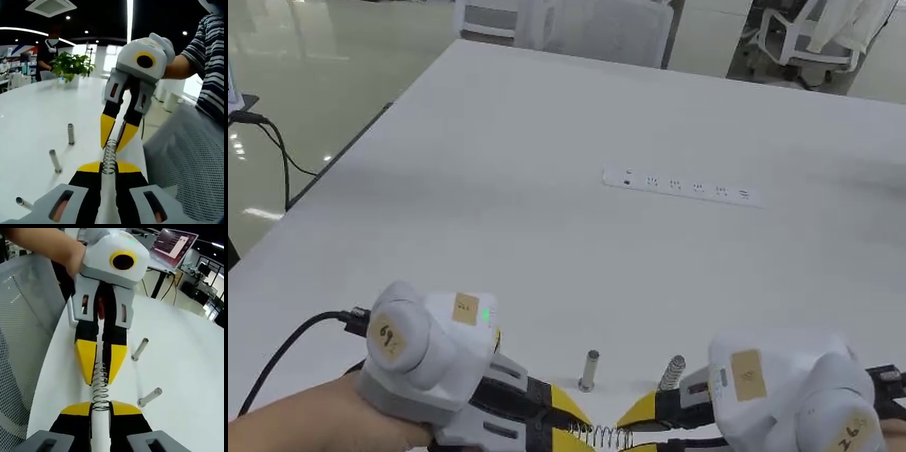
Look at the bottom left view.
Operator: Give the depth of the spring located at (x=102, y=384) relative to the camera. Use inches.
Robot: It's roughly 5.1in from the lens.
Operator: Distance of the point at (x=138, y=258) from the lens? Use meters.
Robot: 0.114m, roughly.
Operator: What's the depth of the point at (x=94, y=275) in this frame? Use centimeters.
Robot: Close to 13.9cm.
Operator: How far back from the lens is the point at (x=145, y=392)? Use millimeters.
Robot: It's roughly 221mm from the lens.
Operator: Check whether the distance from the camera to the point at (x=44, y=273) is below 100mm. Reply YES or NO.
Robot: NO.
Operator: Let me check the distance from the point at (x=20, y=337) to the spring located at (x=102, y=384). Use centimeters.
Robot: About 18.1cm, straight-line.
